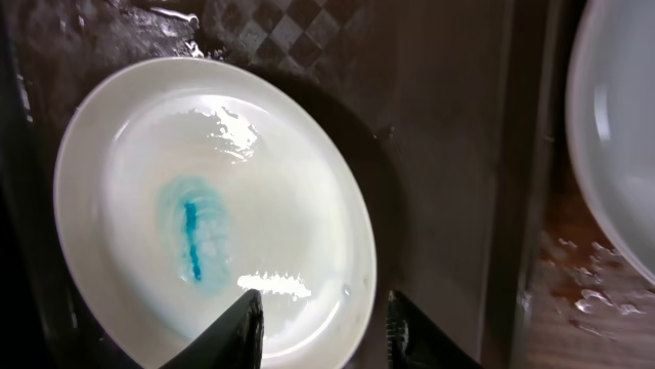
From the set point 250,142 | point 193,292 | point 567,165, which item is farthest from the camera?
point 193,292

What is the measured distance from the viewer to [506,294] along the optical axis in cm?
15.0

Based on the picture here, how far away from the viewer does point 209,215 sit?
184mm

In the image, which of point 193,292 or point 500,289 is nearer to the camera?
point 500,289

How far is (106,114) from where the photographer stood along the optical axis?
17.8 cm

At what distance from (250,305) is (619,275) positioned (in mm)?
151

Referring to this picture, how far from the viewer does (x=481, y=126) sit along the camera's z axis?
138mm

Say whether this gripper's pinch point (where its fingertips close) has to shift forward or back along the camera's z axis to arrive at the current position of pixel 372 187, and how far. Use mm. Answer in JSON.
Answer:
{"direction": "forward", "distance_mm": 62}

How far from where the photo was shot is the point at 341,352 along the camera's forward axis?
0.17 meters

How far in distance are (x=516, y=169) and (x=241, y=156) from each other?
0.417 feet

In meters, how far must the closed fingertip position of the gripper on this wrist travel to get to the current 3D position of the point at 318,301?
0.09

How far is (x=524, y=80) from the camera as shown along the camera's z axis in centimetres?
13.0

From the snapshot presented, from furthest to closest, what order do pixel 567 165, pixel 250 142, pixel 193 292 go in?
1. pixel 193 292
2. pixel 250 142
3. pixel 567 165

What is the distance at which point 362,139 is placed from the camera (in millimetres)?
153

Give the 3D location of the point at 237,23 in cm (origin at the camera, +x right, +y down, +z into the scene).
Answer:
(-4.2, -7.7, 15.9)

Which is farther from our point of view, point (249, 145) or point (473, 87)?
point (249, 145)

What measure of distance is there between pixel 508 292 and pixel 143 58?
0.22 meters

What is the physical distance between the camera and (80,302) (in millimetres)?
236

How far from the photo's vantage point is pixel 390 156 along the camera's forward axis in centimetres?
15.1

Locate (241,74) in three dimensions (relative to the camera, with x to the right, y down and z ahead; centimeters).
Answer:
(-3.8, -4.9, 15.0)

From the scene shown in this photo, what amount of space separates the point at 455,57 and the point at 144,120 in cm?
15.9

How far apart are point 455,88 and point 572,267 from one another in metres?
0.09

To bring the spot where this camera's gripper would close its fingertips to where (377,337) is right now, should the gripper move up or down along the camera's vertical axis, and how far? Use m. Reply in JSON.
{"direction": "down", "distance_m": 0.046}

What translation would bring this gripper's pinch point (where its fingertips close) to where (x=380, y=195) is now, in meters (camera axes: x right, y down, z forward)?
(0.026, -0.029, 0.062)

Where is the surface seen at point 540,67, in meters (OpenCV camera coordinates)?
(0.084, -0.045, 0.128)

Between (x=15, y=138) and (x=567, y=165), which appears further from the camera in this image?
(x=15, y=138)

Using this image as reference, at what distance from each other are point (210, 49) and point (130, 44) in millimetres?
50
